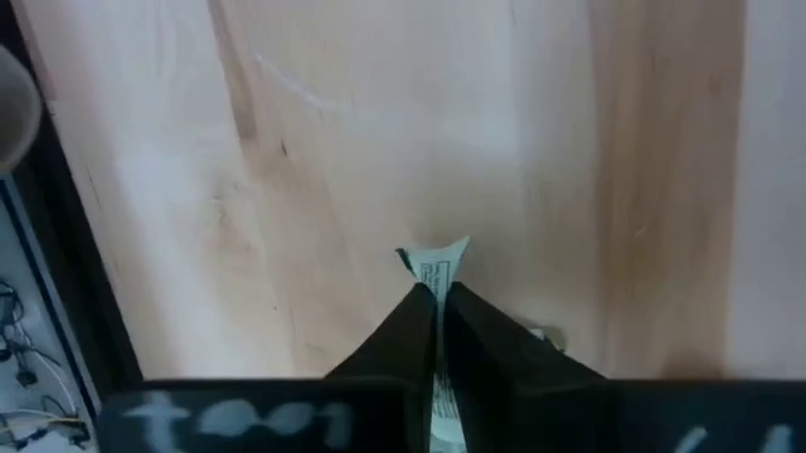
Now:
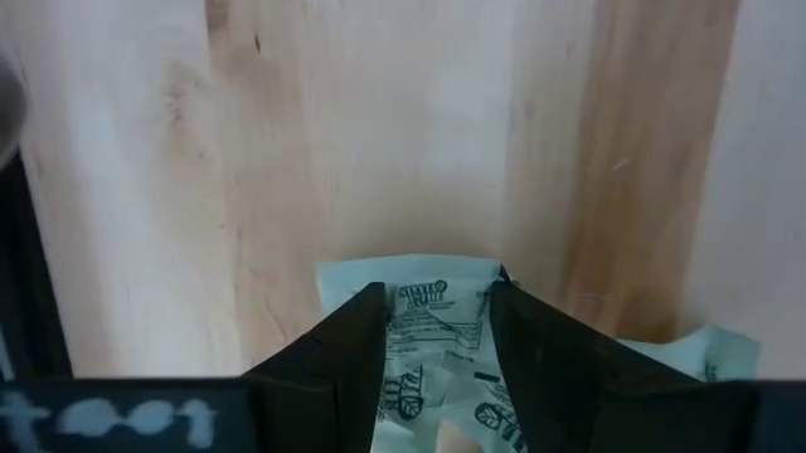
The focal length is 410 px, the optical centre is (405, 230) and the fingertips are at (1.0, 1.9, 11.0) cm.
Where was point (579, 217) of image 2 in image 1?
[608, 282]
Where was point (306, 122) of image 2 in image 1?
[336, 213]
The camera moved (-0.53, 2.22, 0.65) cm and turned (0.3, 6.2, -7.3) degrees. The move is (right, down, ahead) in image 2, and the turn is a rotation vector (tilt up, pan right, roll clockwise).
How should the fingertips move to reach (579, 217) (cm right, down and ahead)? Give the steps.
Match in image 1: (608, 282)
Lens distortion: small
With the camera's turn undone = (608, 282) rotated by (-0.3, -6.2, 7.3) degrees = (548, 303)
Parallax in y = 303 - 217 = 86 px
Pixels from centre = 303 - 230 = 73 px
Depth = (focal length * move down - pixels from centre * move ahead) / parallax = (410 * 2.22 - 73 * 0.65) / 86 = (910.2 - 47.45) / 86 = 862.75 / 86 = 10.0 cm
Right of the camera = (x - centre x) * depth / focal length = (579 - 405) * 10.0 / 410 = 4.2 cm
Down from the camera = (y - centre y) * depth / focal length = (217 - 230) * 10.0 / 410 = -0.3 cm
From the fingertips = (right, down, depth) - fingertips = (4.2, -0.3, 10.0) - (1.0, 1.9, 11.0) = (3.2, -2.2, -1.0) cm
Is that point where the fingertips would close? no
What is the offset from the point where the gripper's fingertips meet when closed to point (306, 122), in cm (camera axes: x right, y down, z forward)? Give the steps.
Match in image 1: (336, 213)
Lens distortion: small
With the camera's turn undone = (336, 213) rotated by (-0.3, -6.2, 7.3) degrees = (292, 203)
Parallax in y = 203 - 122 = 81 px
Pixels from centre = 203 - 230 = -27 px
Depth = (focal length * move down - pixels from centre * move ahead) / parallax = (410 * 2.22 - (-27) * 0.65) / 81 = (910.2 - (-17.55)) / 81 = 927.75 / 81 = 11.5 cm
Right of the camera = (x - centre x) * depth / focal length = (306 - 405) * 11.5 / 410 = -2.8 cm
Down from the camera = (y - centre y) * depth / focal length = (122 - 230) * 11.5 / 410 = -3.0 cm
From the fingertips = (right, down, depth) - fingertips = (-2.8, -3.0, 11.5) - (1.0, 1.9, 11.0) = (-3.8, -4.9, 0.5) cm
Is that point where the fingertips would close? no
